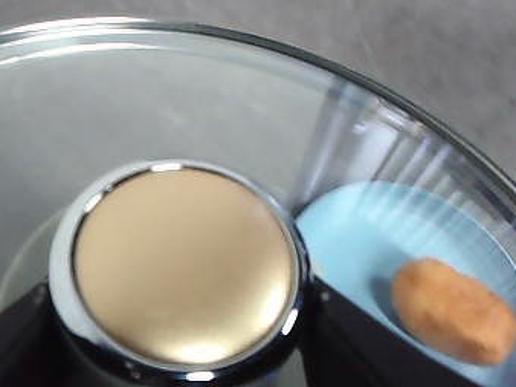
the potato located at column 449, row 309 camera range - 45.7 centimeters
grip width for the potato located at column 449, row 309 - 5.3 centimeters
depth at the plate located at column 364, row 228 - 53.1 centimeters
